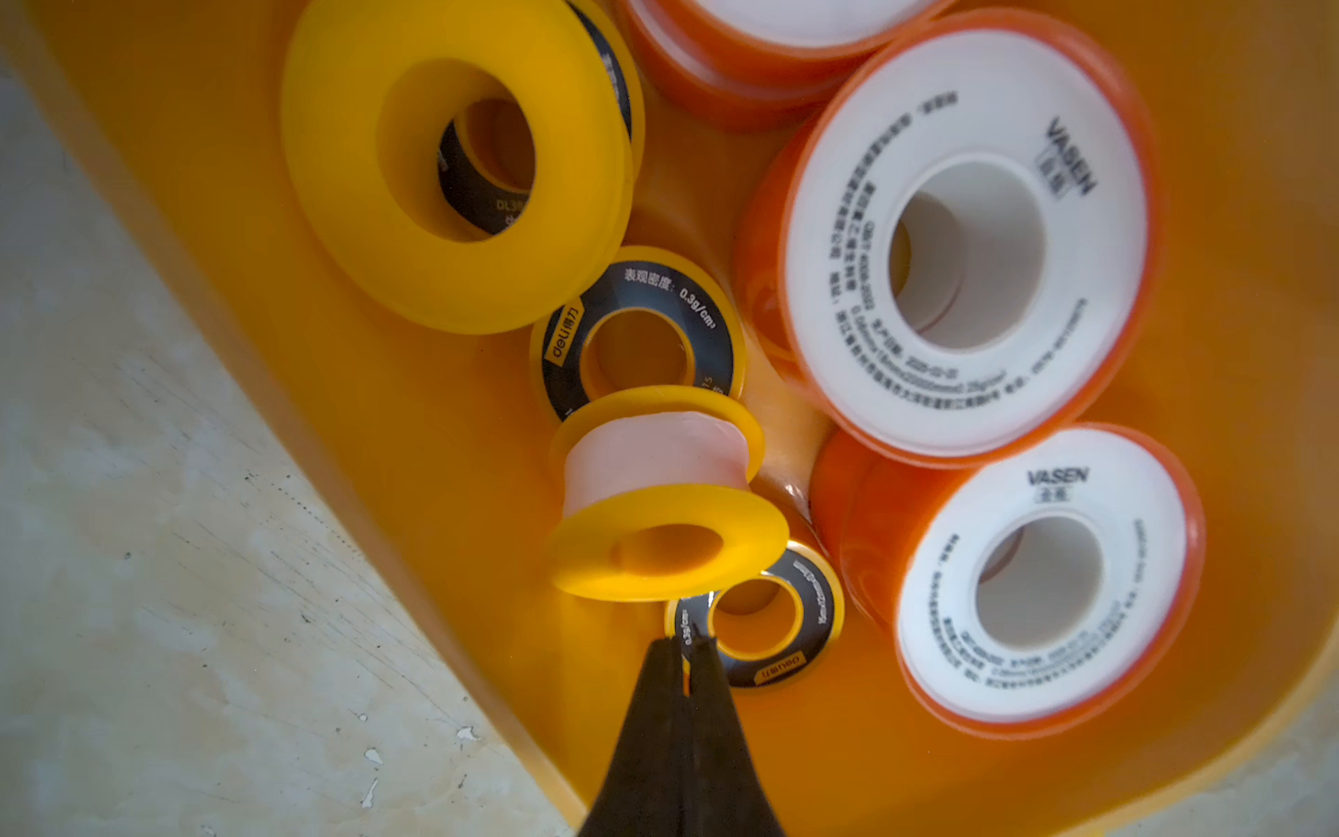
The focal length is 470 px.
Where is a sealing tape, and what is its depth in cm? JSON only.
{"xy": [392, 65], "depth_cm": 7.4}
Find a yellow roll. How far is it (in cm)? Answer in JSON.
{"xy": [657, 492], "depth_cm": 8.8}
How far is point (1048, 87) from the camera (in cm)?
7.5
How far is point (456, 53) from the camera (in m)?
0.07
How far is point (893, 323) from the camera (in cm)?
8.1
